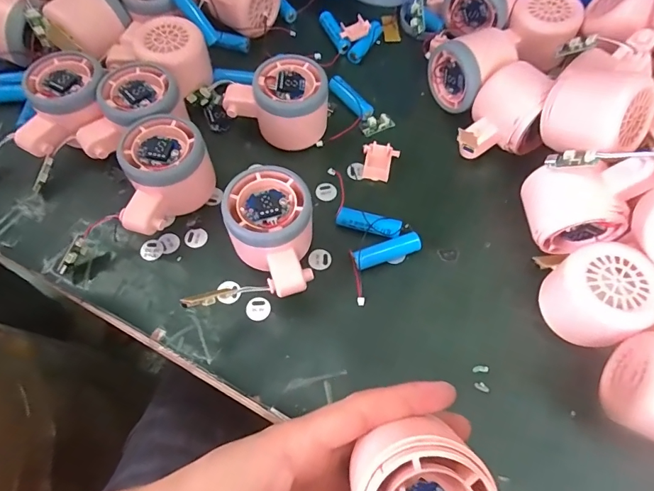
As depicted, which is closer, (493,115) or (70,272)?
(70,272)

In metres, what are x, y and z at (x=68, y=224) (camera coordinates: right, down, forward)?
(-0.196, -0.016, 0.319)

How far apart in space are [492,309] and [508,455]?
0.302 ft

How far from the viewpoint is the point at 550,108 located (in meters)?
0.299

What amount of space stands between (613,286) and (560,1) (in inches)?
10.43

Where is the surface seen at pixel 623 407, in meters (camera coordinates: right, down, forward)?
(0.176, 0.096, 0.251)

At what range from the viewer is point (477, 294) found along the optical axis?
30.1 centimetres

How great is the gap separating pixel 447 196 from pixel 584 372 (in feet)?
0.518

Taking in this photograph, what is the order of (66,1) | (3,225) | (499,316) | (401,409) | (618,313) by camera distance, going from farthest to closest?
(66,1)
(3,225)
(499,316)
(618,313)
(401,409)

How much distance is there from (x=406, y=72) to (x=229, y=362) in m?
0.311

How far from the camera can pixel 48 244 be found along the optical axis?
1.026 feet

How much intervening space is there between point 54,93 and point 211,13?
15.1cm

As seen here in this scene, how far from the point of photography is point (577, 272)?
257mm

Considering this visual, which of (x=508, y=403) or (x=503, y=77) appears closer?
(x=508, y=403)

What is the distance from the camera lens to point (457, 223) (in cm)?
33.1

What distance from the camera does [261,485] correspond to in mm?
177

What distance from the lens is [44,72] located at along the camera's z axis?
32.3 cm

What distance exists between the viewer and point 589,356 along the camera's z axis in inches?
11.11

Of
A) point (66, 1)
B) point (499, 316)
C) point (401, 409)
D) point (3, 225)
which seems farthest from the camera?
point (66, 1)

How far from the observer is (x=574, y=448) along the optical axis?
258mm

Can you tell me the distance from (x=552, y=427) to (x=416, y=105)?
27.7 centimetres

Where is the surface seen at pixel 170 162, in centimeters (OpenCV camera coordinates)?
(-10.8, -5.7, 29.0)

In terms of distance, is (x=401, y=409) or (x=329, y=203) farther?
(x=329, y=203)
